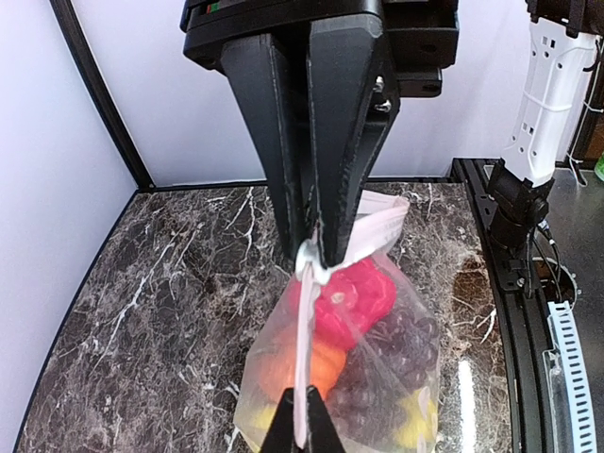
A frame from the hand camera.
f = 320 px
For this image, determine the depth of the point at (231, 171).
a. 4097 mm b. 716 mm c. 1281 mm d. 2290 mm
b. 716 mm
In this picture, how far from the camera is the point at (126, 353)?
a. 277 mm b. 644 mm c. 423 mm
c. 423 mm
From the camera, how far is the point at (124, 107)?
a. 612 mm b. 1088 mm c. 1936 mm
a. 612 mm
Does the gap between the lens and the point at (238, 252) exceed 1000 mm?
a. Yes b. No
b. No
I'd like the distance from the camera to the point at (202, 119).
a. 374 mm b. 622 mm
b. 622 mm
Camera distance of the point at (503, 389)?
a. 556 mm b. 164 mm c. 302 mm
c. 302 mm
